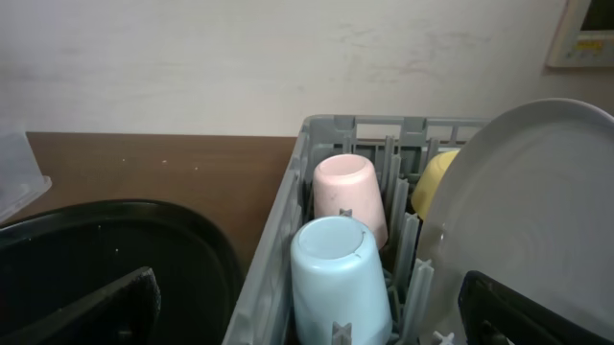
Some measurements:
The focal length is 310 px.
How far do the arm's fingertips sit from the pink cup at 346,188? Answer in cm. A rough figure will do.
18 centimeters
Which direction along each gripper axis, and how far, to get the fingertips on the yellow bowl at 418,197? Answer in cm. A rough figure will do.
right: 12 centimeters, down: 9 centimeters and forward: 22 centimeters
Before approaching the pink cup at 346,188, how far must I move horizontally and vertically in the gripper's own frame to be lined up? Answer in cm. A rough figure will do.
right: 4 centimeters and down: 6 centimeters
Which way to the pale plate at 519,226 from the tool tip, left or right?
right
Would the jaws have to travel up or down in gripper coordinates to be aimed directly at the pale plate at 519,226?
down
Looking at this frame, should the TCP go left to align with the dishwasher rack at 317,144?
no
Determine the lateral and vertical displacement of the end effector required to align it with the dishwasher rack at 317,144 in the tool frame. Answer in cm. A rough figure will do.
right: 2 centimeters and down: 8 centimeters
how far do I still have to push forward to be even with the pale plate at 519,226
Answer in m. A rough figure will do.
0.10 meters
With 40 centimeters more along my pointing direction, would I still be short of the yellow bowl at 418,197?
no
